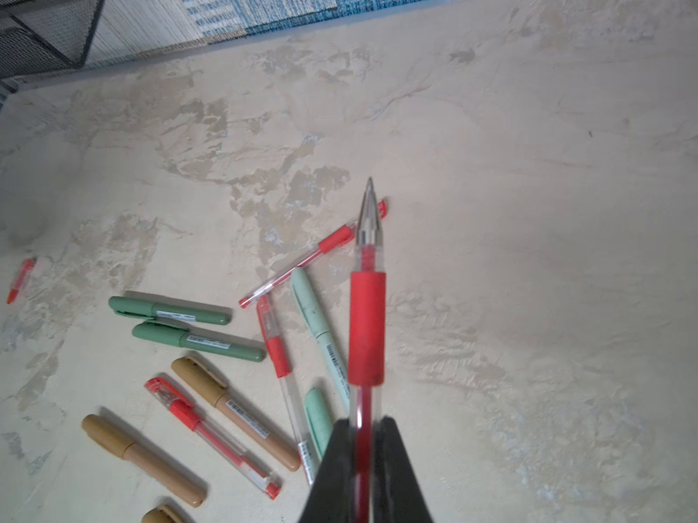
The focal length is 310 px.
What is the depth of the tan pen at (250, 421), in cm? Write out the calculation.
Actual size ≈ 13.4 cm
Opposite edges: (177, 359), (300, 464)
Apparent size = √((300 - 177)² + (464 - 359)²) = 162 px
Depth = focal length · actual size / apparent size = 310 · 13.4 / 162 = 25.6 cm
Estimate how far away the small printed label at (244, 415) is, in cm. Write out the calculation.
Actual size ≈ 4.2 cm
Opposite edges: (227, 401), (267, 436)
Apparent size = √((267 - 227)² + (436 - 401)²) = 53 px
Depth = focal length · actual size / apparent size = 310 · 4.2 / 53 = 24.6 cm
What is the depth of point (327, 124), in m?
0.308
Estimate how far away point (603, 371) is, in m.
0.191
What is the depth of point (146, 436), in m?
0.262
